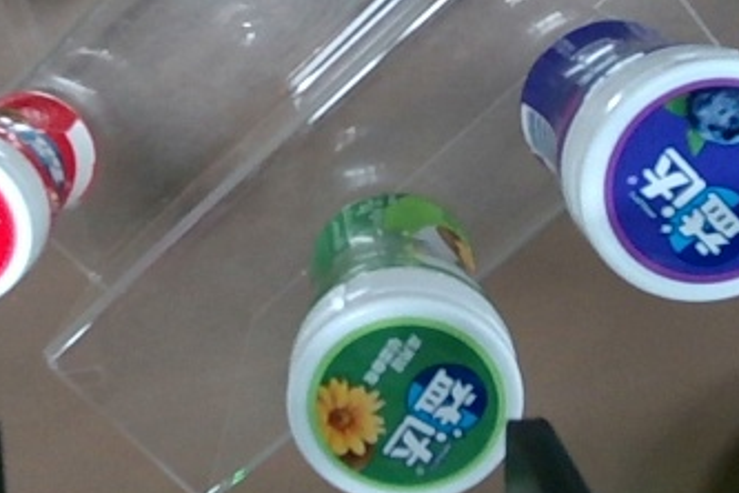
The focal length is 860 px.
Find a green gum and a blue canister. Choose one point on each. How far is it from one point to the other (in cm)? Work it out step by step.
Green gum: at (402, 376), depth ≈ 19.6 cm
Blue canister: at (695, 172), depth ≈ 18.0 cm
Difference in the image plane ≈ 7.7 cm
Depth difference = 19.6 − 18.0 = 1.6 cm
Total distance = √(difference in the image plane² + depth difference²) = √(7.7² + 1.6²) = 7.9 cm
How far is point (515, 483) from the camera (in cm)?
13.0
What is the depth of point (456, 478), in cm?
20.1
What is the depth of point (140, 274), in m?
0.287
